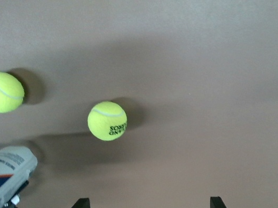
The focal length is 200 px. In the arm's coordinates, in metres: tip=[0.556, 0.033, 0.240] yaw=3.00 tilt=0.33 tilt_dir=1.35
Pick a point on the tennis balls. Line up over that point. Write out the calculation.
Tennis balls: pixel (5, 92)
Going straight down, the gripper lands at: (159, 102)
Gap right in the picture: about -0.247 m
Gap up in the picture: about 0.037 m
Picture right, in the arm's axes = (cos(yaw), sin(yaw)) = (cos(3.00), sin(3.00)) = (-0.990, 0.141)
Picture up, in the arm's axes = (-sin(yaw), cos(yaw)) = (-0.141, -0.990)
Move = gap right * picture right + gap up * picture up = -0.247 * (-0.990, 0.141) + 0.037 * (-0.141, -0.990) = (0.239, -0.071) m
Goal = tip + move = (0.556, 0.033) + (0.239, -0.071) = (0.795, -0.038) m
Distance to move = sqrt(0.239^2 + (-0.071)^2) = 0.249 m
Lined up before moving (within 0.02 m)? 0.249 >= 0.02, so no
